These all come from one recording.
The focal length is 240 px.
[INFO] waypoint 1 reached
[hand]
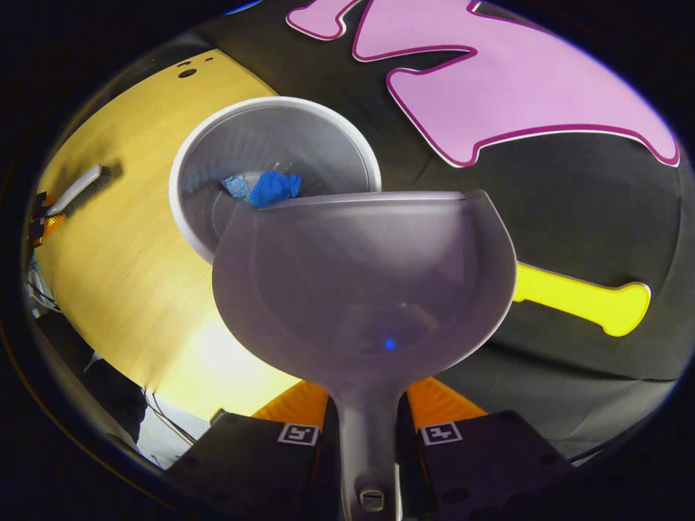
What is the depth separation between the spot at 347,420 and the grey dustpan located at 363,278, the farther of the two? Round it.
Estimated 4 inches.
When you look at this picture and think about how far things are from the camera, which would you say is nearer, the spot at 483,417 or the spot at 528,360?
The spot at 483,417.
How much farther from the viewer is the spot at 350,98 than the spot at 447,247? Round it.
3 inches.
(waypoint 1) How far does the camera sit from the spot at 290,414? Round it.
3 inches from the camera.
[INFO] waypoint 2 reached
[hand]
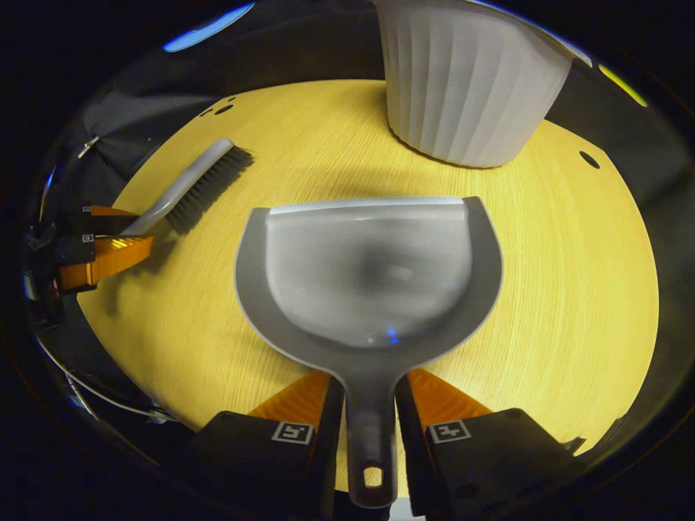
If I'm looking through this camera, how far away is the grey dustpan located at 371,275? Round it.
7 inches.
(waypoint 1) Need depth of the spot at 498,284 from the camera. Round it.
5 inches from the camera.
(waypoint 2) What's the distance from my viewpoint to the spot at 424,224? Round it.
Maybe 7 inches.
